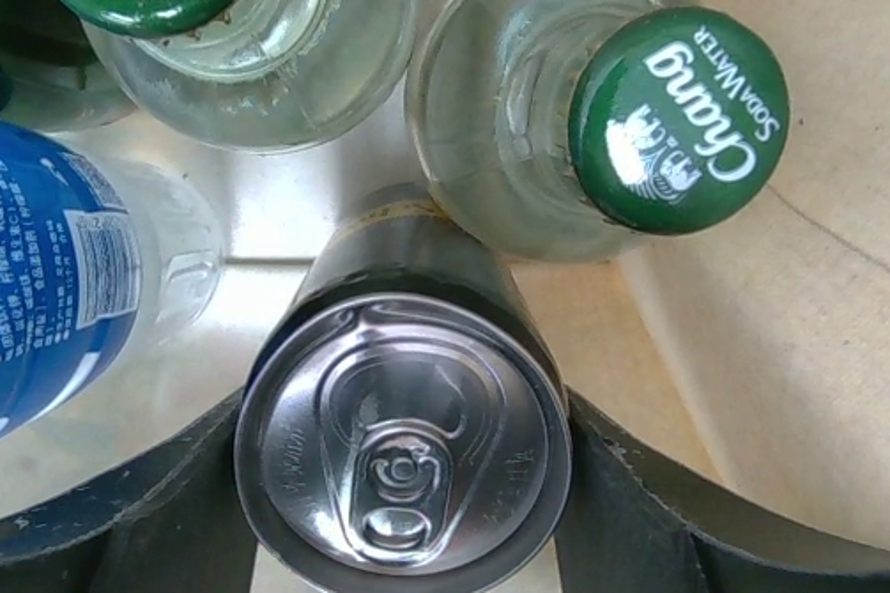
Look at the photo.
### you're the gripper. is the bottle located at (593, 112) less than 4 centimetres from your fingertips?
Nope.

